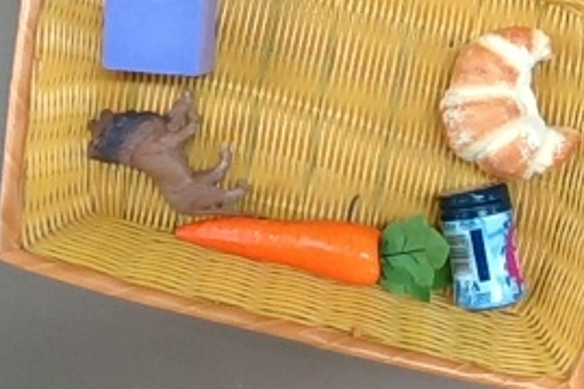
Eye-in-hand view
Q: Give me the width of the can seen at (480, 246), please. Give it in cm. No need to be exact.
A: The can seen at (480, 246): about 4 cm.
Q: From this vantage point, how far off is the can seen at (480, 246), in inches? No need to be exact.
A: Close to 21 in.
